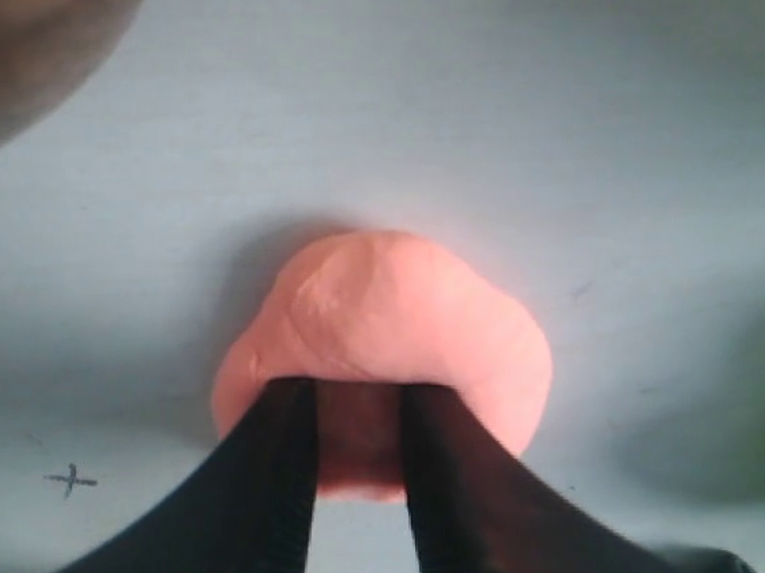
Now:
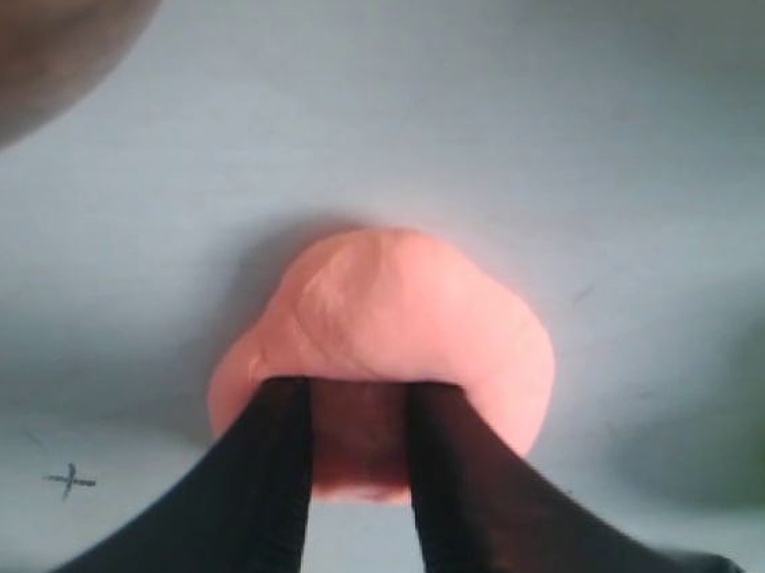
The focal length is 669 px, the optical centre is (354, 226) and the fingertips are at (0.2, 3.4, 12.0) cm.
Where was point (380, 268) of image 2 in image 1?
[374, 273]
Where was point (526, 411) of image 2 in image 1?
[521, 413]
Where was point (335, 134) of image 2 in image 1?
[324, 127]
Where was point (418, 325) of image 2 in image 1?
[413, 329]
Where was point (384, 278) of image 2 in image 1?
[378, 282]
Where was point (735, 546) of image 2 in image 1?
[741, 541]
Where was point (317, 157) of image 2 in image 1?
[307, 152]
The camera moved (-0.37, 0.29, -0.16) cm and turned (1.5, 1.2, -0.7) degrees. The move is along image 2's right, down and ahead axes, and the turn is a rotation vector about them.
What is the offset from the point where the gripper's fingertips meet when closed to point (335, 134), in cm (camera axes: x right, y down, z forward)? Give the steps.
Same point in image 1: (324, 127)
Lens distortion: small
With the camera's turn undone = (324, 127) rotated by (-1.5, -1.2, 0.7) degrees = (311, 144)
Shift in x = 311 - 335 = -24 px
Pixels from centre = 311 - 354 = -43 px
Depth = (focal length * move right - pixels from centre * move ahead) / shift = (669 * (-0.37) - (-43) * (-0.16)) / (-24) = (-247.53 - 6.88) / (-24) = -254.41 / (-24) = 10.6 cm
Right of the camera = (x - centre x) * depth / focal length = (335 - 354) * 10.6 / 669 = -0.3 cm
Down from the camera = (y - centre y) * depth / focal length = (134 - 226) * 10.6 / 669 = -1.5 cm
From the fingertips = (right, down, depth) - fingertips = (-0.3, -1.5, 10.6) - (0.2, 3.4, 12.0) = (-0.5, -4.9, -1.4) cm
Would closing now pinch that exact spot? no
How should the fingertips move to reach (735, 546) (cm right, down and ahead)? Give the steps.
Same point in image 1: (741, 541)
Lens distortion: small
With the camera's turn undone = (741, 541) rotated by (-1.5, -1.2, 0.7) degrees = (723, 563)
Shift in y = 563 - 546 = 17 px
Pixels from centre = 563 - 226 = 337 px
Depth = (focal length * move down - pixels from centre * move ahead) / shift = (669 * 0.29 - 337 * (-0.16)) / 17 = (194.01 - (-53.92)) / 17 = 247.93 / 17 = 14.6 cm
Right of the camera = (x - centre x) * depth / focal length = (735 - 354) * 14.6 / 669 = 8.3 cm
Down from the camera = (y - centre y) * depth / focal length = (546 - 226) * 14.6 / 669 = 7.0 cm
From the fingertips = (right, down, depth) - fingertips = (8.3, 7.0, 14.6) - (0.2, 3.4, 12.0) = (8.1, 3.6, 2.6) cm
Would closing now pinch that exact spot? no
